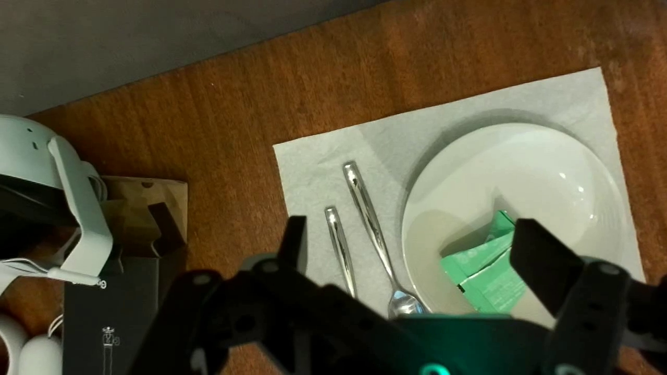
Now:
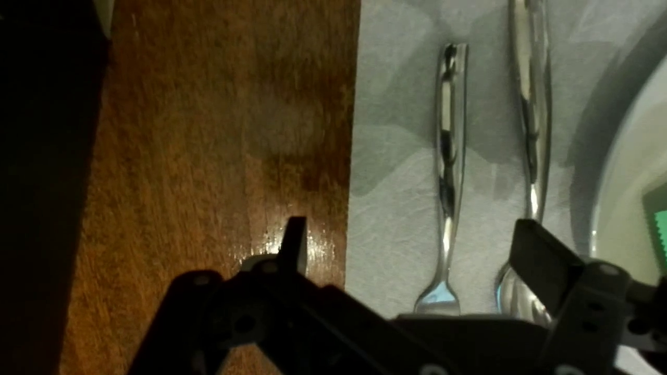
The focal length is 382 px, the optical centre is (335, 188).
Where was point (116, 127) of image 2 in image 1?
hidden
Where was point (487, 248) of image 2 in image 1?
[375, 295]
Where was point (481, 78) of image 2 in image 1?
[345, 219]
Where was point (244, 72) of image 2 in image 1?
[243, 241]
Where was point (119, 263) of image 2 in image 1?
hidden
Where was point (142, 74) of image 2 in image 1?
[201, 253]
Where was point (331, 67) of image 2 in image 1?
[280, 230]
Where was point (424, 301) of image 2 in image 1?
hidden
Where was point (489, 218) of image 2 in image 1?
[371, 280]
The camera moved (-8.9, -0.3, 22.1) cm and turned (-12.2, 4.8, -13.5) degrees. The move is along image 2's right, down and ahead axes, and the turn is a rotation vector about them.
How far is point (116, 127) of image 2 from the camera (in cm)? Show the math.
In image 1: hidden, so can't triangulate
Depth ≈ 18.5 cm
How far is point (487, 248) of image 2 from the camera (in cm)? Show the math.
In image 1: (375, 295)
Lens distortion: small
With the camera's turn undone = (375, 295) rotated by (12.2, -4.8, 13.5) degrees = (326, 214)
Disparity in x = 326 − 487 = -161 px
Pixels from centre = 326 − 335 = -9 px
Depth = (focal length × move right − pixels from centre × move ahead) / disparity = (382 × (-8.9) − (-9) × 22.1) / (-161) = (-3399.8 − (-198.9)) / (-161) = -3200.9 / (-161) = 19.9 cm
